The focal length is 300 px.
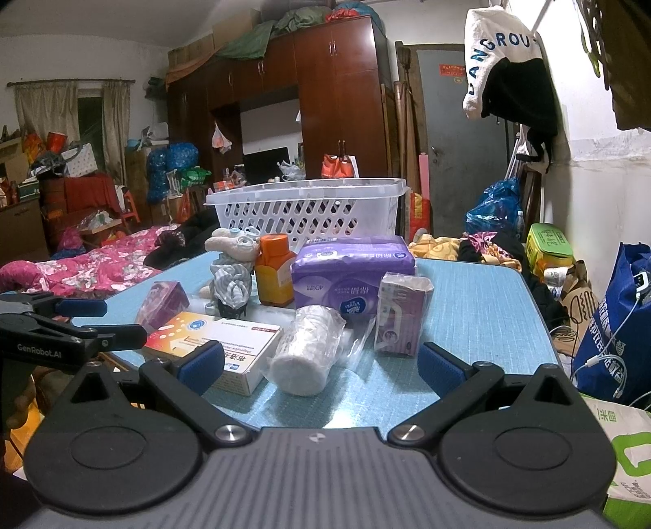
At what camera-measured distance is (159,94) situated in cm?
315.2

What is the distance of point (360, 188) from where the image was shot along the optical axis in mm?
342

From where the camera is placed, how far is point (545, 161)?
3.553ft

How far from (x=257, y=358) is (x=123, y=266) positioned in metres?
1.386

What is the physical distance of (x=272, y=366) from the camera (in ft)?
0.669

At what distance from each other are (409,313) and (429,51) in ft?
9.603

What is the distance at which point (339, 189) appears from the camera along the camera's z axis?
347 mm

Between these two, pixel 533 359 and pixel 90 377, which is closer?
pixel 90 377

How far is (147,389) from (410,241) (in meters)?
2.740

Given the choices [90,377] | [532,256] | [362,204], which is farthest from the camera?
[532,256]

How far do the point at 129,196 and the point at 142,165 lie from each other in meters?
0.406

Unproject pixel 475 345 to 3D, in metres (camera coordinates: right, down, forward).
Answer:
(0.143, 0.067, 0.253)

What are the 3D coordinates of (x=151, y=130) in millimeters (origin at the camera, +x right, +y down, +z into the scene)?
(-2149, -1792, 3054)

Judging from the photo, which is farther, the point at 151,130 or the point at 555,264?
the point at 151,130

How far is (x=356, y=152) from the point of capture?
8.104 feet

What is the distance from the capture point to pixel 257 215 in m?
0.407

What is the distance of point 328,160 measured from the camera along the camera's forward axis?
8.362 feet

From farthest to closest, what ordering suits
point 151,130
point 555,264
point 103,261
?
1. point 151,130
2. point 103,261
3. point 555,264

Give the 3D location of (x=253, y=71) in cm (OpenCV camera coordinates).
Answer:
(-70.5, -204.0, 253.3)

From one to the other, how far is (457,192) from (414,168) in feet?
1.504

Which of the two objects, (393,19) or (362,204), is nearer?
(362,204)

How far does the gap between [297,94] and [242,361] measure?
3161 millimetres

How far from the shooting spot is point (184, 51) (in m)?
2.740
